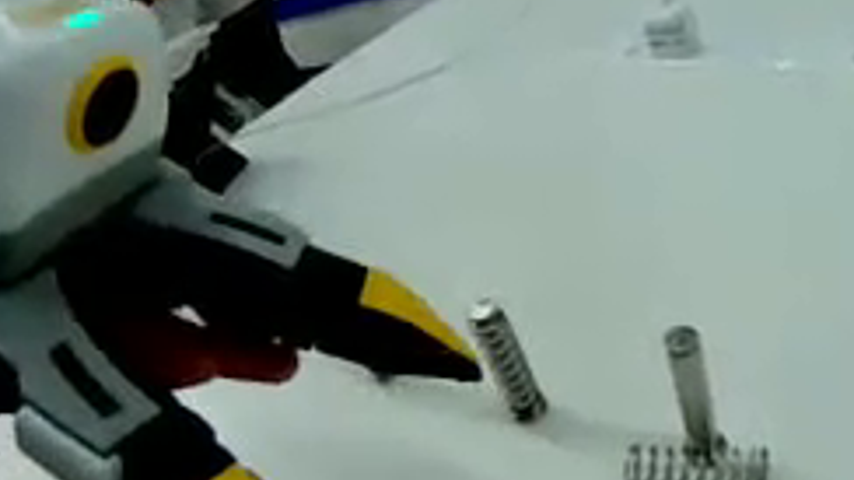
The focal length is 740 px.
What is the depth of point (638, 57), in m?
0.582
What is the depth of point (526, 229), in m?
0.430
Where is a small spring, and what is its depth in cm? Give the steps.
Location: (733, 471)
Endpoints: (624, 467), (768, 467)
Apparent size = 768 - 624 = 144 px
True size ~ 5.4 cm
Depth = focal length * true size / apparent size = 740 * 5.4 / 144 = 27.8 cm
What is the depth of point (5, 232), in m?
0.149
